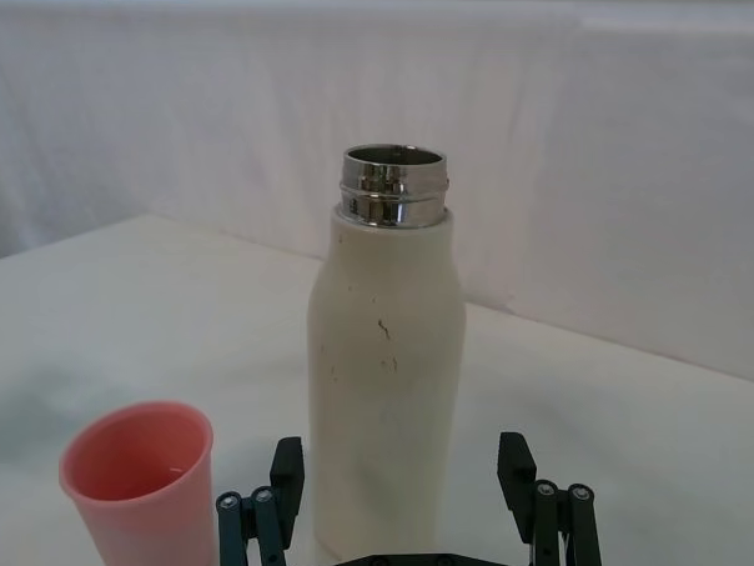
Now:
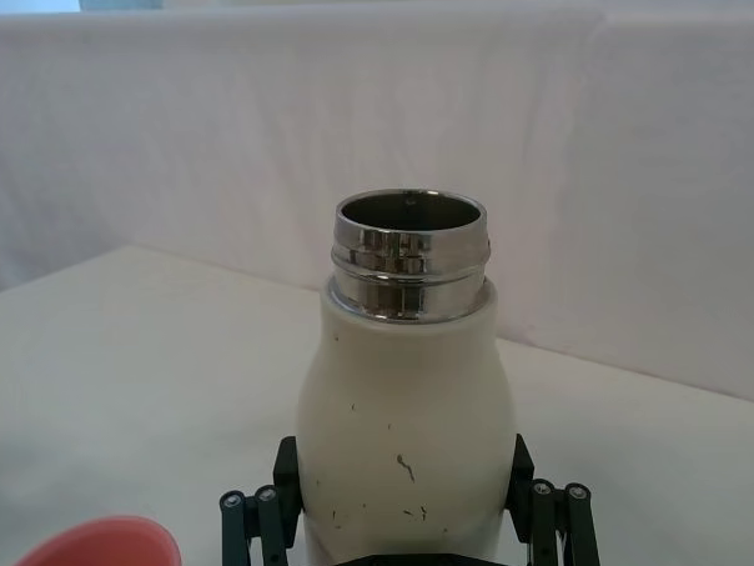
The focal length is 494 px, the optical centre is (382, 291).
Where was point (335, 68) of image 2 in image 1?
[343, 55]
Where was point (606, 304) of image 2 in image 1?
[575, 275]
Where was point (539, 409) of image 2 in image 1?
[511, 363]
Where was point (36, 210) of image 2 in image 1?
[57, 178]
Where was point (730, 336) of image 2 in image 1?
[680, 305]
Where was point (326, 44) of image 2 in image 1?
[336, 33]
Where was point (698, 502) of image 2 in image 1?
[637, 438]
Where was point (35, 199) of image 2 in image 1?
[57, 167]
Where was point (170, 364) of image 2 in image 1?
[186, 315]
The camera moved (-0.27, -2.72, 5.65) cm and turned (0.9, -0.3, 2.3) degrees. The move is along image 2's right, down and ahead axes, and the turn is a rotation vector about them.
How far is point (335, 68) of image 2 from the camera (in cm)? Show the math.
In image 1: (343, 55)
Lens distortion: small
Corrected for the turn = (343, 55) rotated by (-0.9, 0.3, -2.3) degrees = (337, 66)
Parallax in x = 337 - 335 = 2 px, too small to triangulate
Depth by eye ≈ 45.2 cm
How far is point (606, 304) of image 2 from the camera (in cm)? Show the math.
In image 1: (575, 275)
Lens distortion: small
Corrected for the turn = (575, 275) rotated by (-0.9, 0.3, -2.3) degrees = (577, 275)
Parallax in x = 577 - 606 = -29 px
Pixels from centre = 577 - 382 = 195 px
Depth = (focal length · move right - pixels from centre · move ahead) / parallax = (494 · (-0.27) - 195 · 5.65) / (-29) = (-133.38 - 1101.75) / (-29) = -1235.13 / (-29) = 42.6 cm
